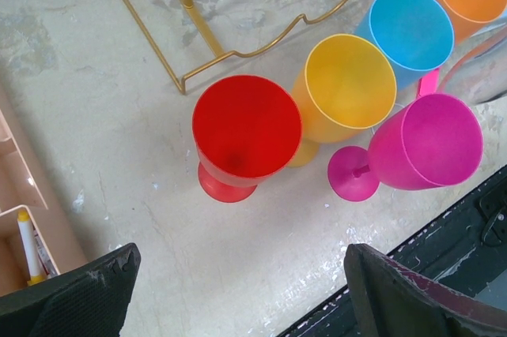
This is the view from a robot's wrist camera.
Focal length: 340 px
1. Moving leftward in the image from the red cup @ (246, 118), is the gripper heading toward or away from the blue cup @ (405, 25)?
away from
2. Which has fewer pixel columns between it and the image's left edge: the red cup @ (246, 118) or the blue cup @ (405, 25)?
the red cup
3. Sweeping upward from the bottom border of the picture, would the blue cup @ (405, 25) be reached before the red cup @ (246, 118)?
no
4. Using top-left origin pixel coordinates, which of the blue cup @ (405, 25) or the red cup @ (246, 118) has the maximum vertical coordinate?
the red cup
